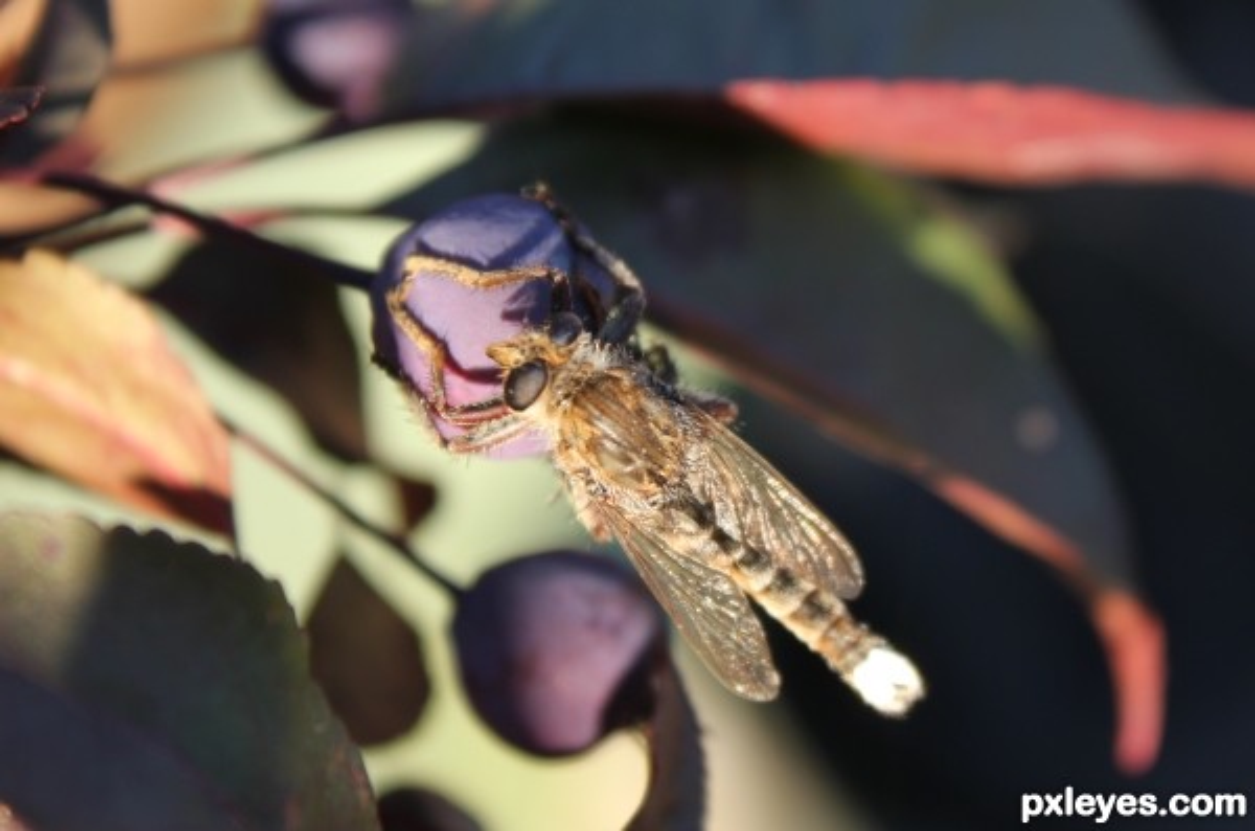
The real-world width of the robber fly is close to 0.6 cm.
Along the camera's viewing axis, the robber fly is 11.6 cm out.
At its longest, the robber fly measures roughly 2.6 cm.
